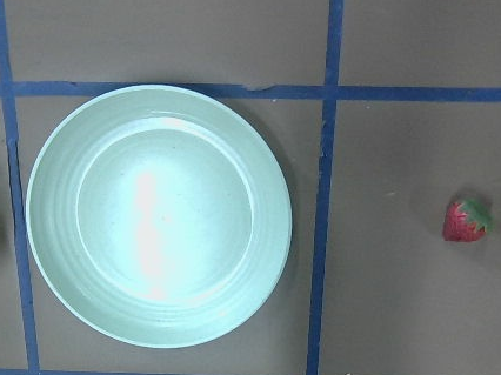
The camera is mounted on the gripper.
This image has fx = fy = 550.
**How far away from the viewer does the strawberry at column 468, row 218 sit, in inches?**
15.5 in

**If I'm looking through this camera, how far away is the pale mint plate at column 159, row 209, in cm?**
42.2 cm

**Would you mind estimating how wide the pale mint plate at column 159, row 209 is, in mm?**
195 mm

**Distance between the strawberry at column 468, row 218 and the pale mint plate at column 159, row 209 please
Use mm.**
228 mm

